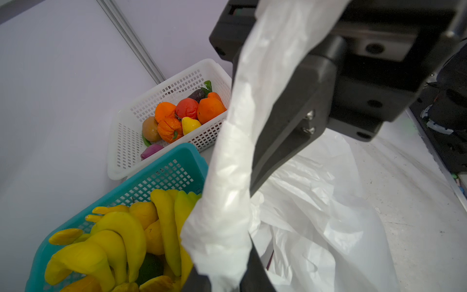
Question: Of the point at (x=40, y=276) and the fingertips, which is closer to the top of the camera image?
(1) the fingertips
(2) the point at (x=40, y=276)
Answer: (1)

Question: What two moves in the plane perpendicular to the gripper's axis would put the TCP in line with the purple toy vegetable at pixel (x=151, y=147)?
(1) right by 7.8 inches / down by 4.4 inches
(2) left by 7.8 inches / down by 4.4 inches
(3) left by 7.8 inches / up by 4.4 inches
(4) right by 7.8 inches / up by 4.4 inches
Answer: (2)

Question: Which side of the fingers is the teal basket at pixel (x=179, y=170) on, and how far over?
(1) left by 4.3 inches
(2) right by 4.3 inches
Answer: (1)

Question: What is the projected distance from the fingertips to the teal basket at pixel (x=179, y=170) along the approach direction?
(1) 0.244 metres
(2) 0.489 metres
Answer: (1)

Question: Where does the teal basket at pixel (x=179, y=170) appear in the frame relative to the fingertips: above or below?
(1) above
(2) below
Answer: (1)

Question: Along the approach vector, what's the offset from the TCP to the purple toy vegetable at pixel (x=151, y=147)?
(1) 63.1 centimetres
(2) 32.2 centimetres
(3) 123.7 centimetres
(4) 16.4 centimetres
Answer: (2)

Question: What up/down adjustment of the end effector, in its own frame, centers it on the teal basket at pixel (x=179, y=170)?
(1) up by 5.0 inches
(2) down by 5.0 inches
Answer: (2)

